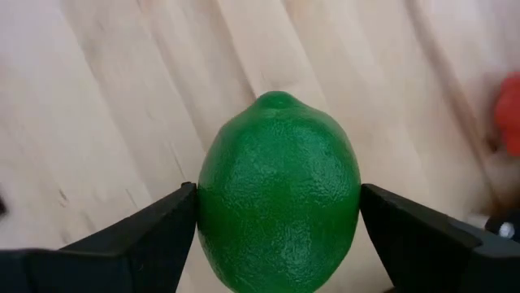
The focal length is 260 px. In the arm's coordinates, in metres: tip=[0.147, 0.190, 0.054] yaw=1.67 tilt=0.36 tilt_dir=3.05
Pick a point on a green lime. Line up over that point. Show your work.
Green lime: pixel (279, 195)
Spot straight below the gripper: (283, 193)
Error right in the picture ~ -0.006 m
Error up in the picture ~ 0.004 m
Picture right, in the arm's axes = (cos(yaw), sin(yaw)) = (cos(1.67), sin(1.67)) = (-0.099, 0.995)
Picture up, in the arm's axes = (-sin(yaw), cos(yaw)) = (-0.995, -0.099)
Move = error right * picture right + error up * picture up = -0.006 * (-0.099, 0.995) + 0.004 * (-0.995, -0.099) = (-0.003, -0.006) m
Goal = tip + move = (0.147, 0.190) + (-0.003, -0.006) = (0.144, 0.184) m
Distance to move = sqrt((-0.003)**2 + (-0.006)**2) = 0.007 m
Lined up already (within 0.02 m)? 0.007 < 0.02, so yes
